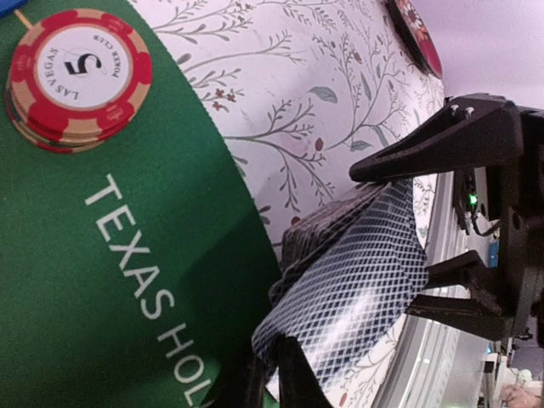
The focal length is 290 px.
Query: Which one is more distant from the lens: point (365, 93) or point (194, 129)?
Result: Point (365, 93).
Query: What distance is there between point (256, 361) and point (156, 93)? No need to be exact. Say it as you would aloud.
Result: Nine centimetres.
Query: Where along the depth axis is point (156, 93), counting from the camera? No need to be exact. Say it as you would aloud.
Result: Nine centimetres.
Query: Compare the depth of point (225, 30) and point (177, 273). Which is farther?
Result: Point (225, 30).
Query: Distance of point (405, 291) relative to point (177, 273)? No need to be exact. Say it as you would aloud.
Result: Ten centimetres.
